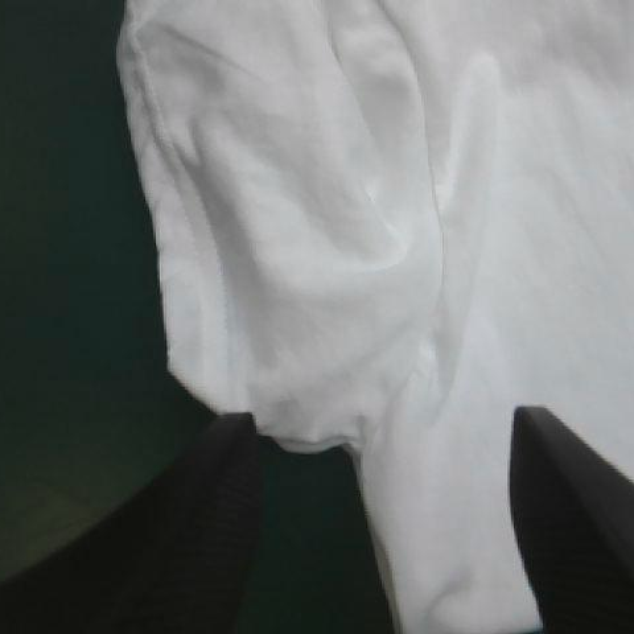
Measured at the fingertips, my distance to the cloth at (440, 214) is 4.8 inches.
